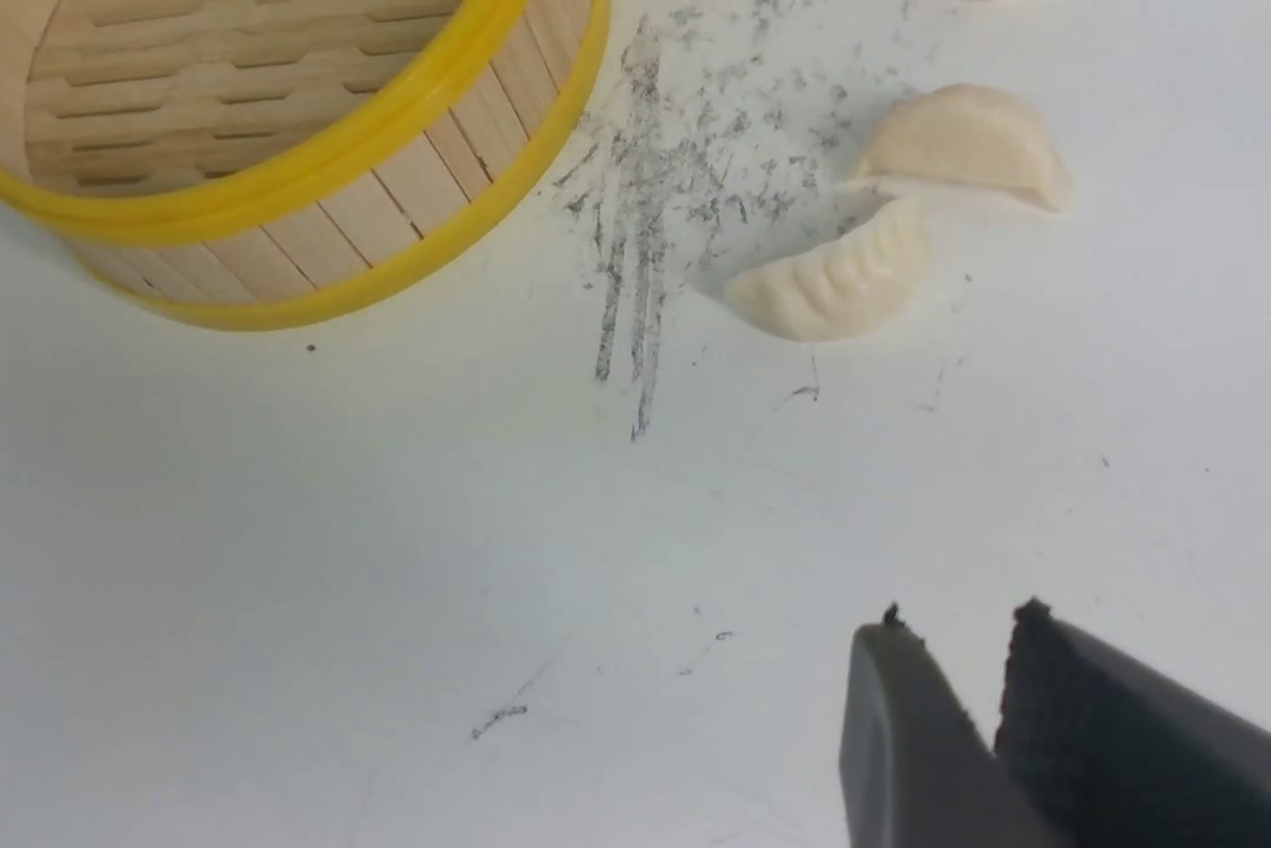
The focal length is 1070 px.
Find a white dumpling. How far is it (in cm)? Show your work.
Position in the image: (829, 292)
Opposite edges: (761, 324), (928, 243)
Size in pixels = √((928 − 761)² + (324 − 243)²) = 186 px
Physical size ≈ 4.8 cm
Distance from the camera = focal length × physical size ÷ size in pixels = 1070 × 4.8 ÷ 186 = 27.6 cm
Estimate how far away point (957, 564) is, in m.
0.264
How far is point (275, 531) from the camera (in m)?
0.333
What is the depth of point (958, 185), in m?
0.304
